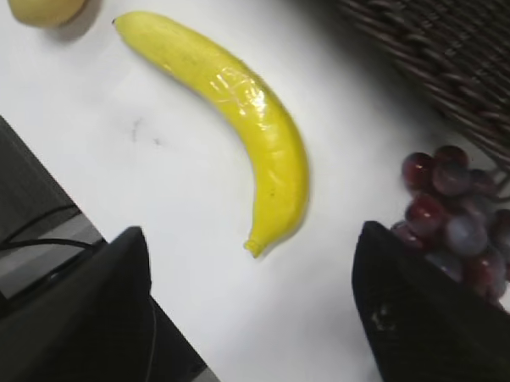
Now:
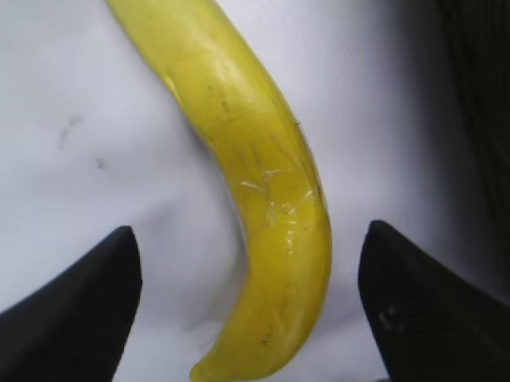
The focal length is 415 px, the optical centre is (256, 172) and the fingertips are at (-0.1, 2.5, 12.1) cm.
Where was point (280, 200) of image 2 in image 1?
[244, 101]
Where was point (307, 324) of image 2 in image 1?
[298, 175]
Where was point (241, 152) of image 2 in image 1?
[212, 84]
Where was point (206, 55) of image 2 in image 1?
[176, 42]
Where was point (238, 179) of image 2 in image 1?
[216, 100]
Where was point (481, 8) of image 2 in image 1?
out of view
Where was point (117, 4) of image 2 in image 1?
[133, 41]
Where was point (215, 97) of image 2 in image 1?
[188, 60]
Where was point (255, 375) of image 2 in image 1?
[280, 225]
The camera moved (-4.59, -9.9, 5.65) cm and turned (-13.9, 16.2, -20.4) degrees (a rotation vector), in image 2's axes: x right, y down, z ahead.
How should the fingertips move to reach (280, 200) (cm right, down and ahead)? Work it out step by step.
Same point in image 1: (244, 101)
Lens distortion: small
Corrected for the turn = (244, 101) rotated by (13.9, -16.2, 20.4) degrees = (168, -35)
Parallax in y = -35 - 200 = -235 px
Pixels from centre = -35 - 172 = -207 px
Depth = (focal length · move down - pixels from centre · move ahead) / parallax = (415 · (-9.9) - (-207) · 5.65) / (-235) = (-4108.5 - (-1169.55)) / (-235) = -2938.95 / (-235) = 12.5 cm
Right of the camera = (x - centre x) · depth / focal length = (280 - 256) · 12.5 / 415 = 0.7 cm
Down from the camera = (y - centre y) · depth / focal length = (200 - 172) · 12.5 / 415 = 0.8 cm
Offset = (right, down, depth) - fingertips = (0.7, 0.8, 12.5) - (-0.1, 2.5, 12.1) = (0.8, -1.7, 0.4) cm
Between the fingers? maybe
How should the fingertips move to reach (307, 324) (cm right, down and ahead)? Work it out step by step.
Same point in image 1: (298, 175)
Lens distortion: small
Corrected for the turn = (298, 175) rotated by (13.9, -16.2, 20.4) degrees = (196, 67)
Parallax in y = 67 - 324 = -257 px
Pixels from centre = 67 - 172 = -105 px
Depth = (focal length · move down - pixels from centre · move ahead) / parallax = (415 · (-9.9) - (-105) · 5.65) / (-257) = (-4108.5 - (-593.25)) / (-257) = -3515.25 / (-257) = 13.7 cm
Right of the camera = (x - centre x) · depth / focal length = (307 - 256) · 13.7 / 415 = 1.7 cm
Down from the camera = (y - centre y) · depth / focal length = (324 - 172) · 13.7 / 415 = 5.0 cm
Offset = (right, down, depth) - fingertips = (1.7, 5.0, 13.7) - (-0.1, 2.5, 12.1) = (1.8, 2.5, 1.6) cm
Between the fingers? no
